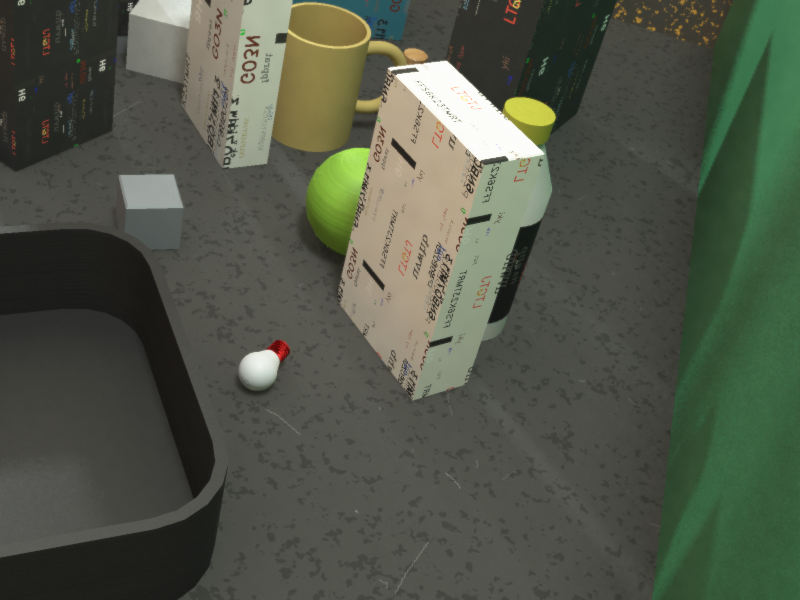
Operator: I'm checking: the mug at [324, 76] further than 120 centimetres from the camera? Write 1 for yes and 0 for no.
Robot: 0
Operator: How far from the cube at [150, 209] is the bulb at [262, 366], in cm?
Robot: 13.8 centimetres
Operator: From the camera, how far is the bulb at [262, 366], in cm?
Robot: 64.5 centimetres
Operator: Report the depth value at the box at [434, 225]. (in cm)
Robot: 62.0 centimetres
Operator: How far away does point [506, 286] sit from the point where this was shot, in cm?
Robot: 70.6 centimetres
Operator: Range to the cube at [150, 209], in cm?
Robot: 71.1 centimetres
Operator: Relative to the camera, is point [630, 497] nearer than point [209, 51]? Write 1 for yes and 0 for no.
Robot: 1
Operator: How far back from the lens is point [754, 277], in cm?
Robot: 61.8 centimetres
